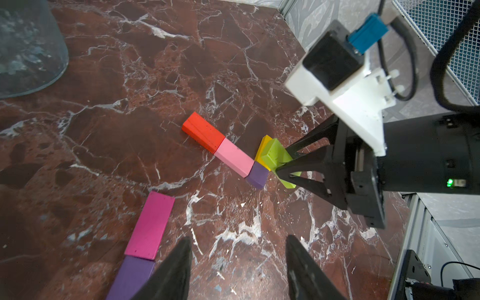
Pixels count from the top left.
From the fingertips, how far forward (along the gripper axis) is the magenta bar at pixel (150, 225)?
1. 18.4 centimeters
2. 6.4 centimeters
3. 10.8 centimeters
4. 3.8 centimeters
2. 6.4 centimeters
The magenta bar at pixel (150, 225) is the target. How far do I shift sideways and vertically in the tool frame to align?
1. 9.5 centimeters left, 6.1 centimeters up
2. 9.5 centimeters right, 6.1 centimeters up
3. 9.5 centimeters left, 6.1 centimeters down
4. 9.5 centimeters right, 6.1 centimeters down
3. 9.5 centimeters left, 6.1 centimeters down
